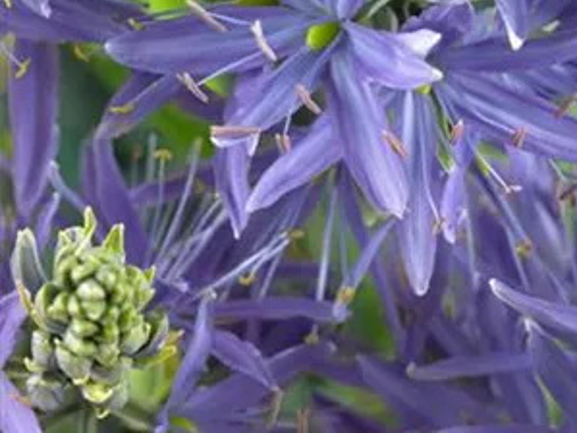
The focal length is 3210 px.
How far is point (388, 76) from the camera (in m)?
0.524
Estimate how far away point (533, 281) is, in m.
0.592
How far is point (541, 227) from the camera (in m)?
0.596
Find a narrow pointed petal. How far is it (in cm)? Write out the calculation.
Location: (33, 120)
Opposite edges: (26, 217), (37, 43)
Size in the image = sqrt((37 - 26)^2 + (217 - 43)^2) = 174 px
Real size: about 3.2 cm
Distance = focal length * real size / size in the image = 3210 * 3.2 / 174 = 59.0 cm
